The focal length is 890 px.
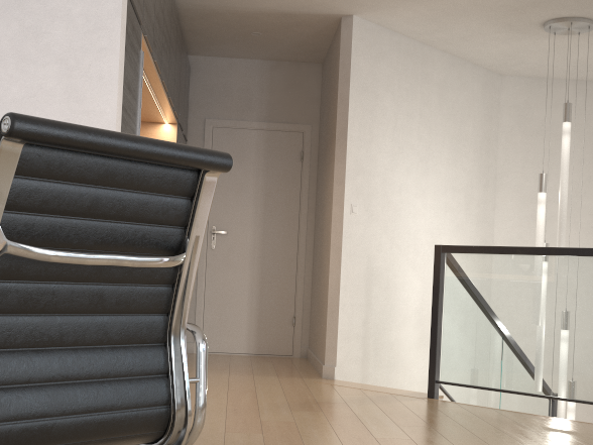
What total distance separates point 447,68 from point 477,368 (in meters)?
3.05

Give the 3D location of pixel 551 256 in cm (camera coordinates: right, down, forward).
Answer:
(152, 21, 534)

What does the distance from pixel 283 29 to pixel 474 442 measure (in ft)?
13.2

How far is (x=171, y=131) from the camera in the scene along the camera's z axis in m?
6.93

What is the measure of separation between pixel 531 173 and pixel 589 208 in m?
0.64

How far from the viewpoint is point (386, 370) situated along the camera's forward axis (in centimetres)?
703

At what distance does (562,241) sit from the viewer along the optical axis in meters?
6.41

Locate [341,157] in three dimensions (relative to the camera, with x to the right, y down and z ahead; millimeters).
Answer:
(333, -477, 6670)

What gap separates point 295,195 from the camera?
8.21 m

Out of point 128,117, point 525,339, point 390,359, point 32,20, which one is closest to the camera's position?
point 32,20

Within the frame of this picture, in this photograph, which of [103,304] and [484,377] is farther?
[484,377]

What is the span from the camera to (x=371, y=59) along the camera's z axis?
6870 mm

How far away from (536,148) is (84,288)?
289 inches

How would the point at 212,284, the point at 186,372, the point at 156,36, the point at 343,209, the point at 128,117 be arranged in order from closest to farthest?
the point at 186,372 < the point at 128,117 < the point at 156,36 < the point at 343,209 < the point at 212,284

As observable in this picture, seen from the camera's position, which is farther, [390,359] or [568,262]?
[390,359]

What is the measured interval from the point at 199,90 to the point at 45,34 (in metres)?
4.65

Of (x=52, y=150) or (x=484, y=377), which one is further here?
(x=484, y=377)

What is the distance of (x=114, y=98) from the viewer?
11.7ft

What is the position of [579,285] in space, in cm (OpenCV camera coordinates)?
(165, 37, 521)

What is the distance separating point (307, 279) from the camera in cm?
817

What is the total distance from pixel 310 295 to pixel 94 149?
6792 mm

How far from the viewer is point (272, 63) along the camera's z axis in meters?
8.25

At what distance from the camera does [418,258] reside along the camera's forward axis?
736 centimetres
